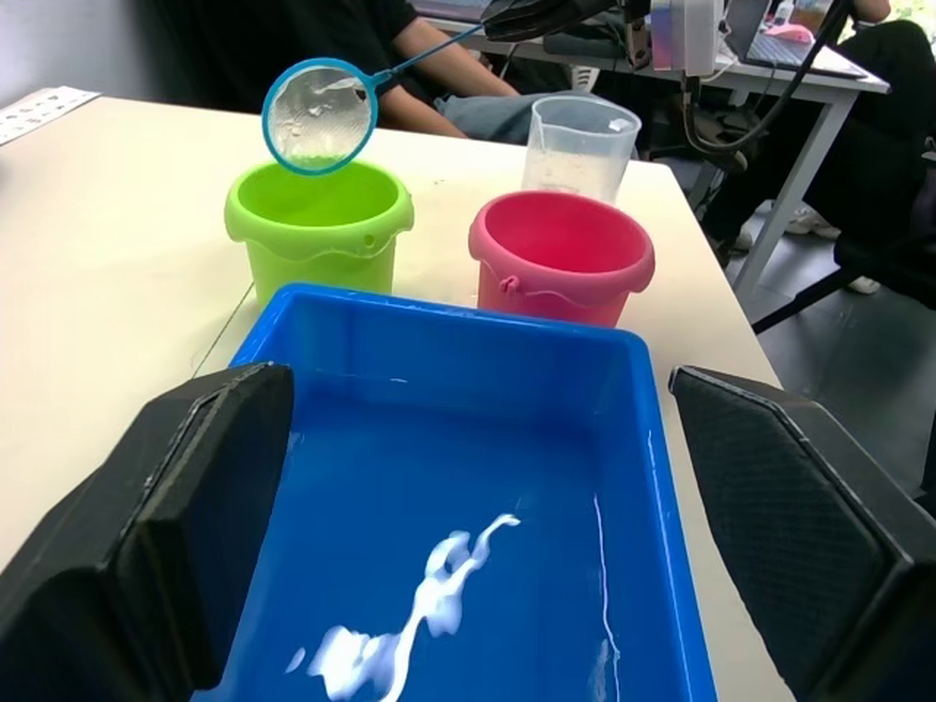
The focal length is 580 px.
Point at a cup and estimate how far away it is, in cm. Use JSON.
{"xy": [563, 146], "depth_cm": 43.8}
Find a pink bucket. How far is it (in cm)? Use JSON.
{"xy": [560, 255], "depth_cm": 40.3}
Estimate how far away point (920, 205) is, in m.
1.071
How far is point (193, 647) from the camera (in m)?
0.062
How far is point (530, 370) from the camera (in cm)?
29.8
